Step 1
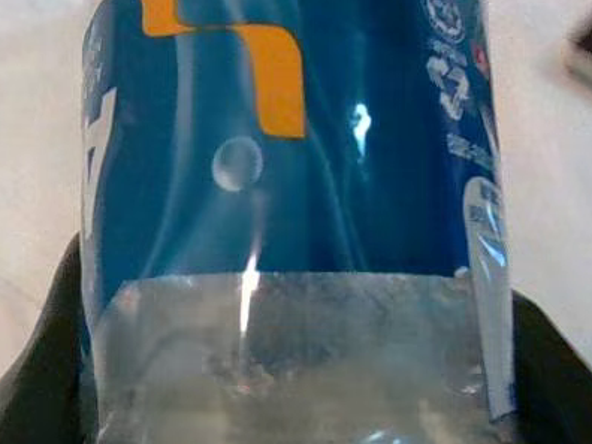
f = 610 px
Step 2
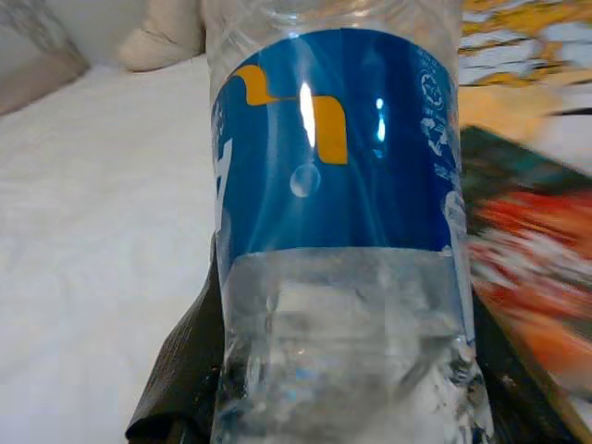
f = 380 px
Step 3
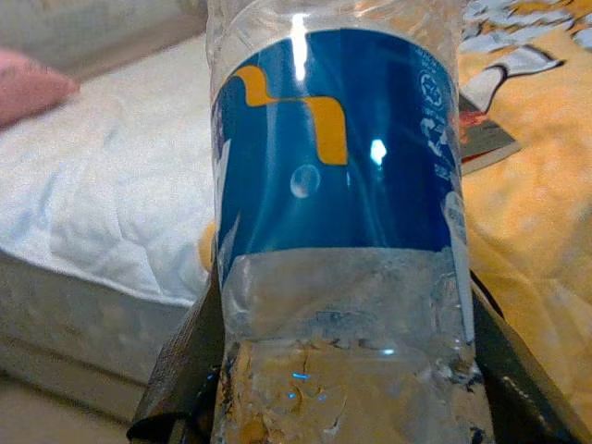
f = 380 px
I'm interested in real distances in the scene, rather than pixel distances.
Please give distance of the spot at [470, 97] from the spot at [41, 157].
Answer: ~68.4 centimetres
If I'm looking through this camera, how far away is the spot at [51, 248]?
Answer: The depth is 48.4 centimetres.
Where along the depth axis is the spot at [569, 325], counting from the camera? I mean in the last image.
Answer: It's about 22.4 centimetres away.
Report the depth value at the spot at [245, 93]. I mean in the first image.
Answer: About 6.6 centimetres from the camera.
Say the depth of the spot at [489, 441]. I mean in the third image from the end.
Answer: It's about 6.9 centimetres away.
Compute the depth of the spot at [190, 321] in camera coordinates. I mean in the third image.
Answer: The spot at [190, 321] sits about 7.0 centimetres away.
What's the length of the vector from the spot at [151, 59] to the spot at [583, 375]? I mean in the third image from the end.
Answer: Somewhere around 6.2 centimetres.
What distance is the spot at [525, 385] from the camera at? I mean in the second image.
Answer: Roughly 6.1 centimetres.
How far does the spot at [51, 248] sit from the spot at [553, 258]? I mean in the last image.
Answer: They're about 53.6 centimetres apart.
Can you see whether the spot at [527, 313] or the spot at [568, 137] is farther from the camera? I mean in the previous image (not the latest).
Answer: The spot at [568, 137] is farther.
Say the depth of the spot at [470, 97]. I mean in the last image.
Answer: The depth is 37.8 centimetres.
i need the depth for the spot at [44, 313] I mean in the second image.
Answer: That's 31.2 centimetres.
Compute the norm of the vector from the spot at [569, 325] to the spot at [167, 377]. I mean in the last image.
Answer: roughly 24.7 centimetres
